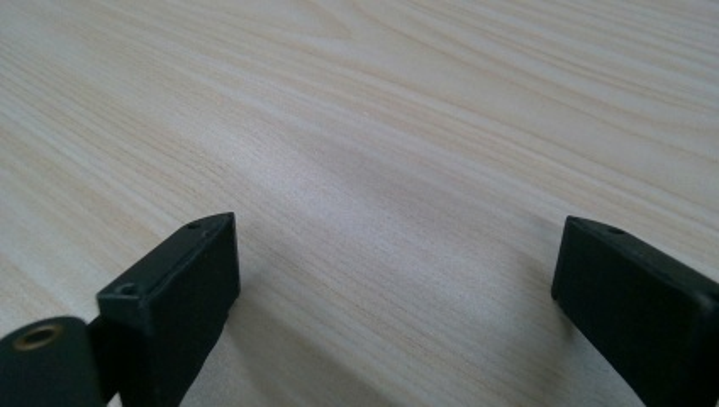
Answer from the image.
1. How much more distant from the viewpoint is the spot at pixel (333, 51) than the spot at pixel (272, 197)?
3.0 cm.
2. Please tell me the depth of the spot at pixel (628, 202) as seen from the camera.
11.5 cm.
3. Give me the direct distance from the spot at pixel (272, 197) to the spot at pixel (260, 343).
4.3 cm.
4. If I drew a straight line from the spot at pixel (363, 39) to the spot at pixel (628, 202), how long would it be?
11.1 cm.
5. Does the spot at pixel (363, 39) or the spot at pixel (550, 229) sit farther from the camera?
The spot at pixel (363, 39).
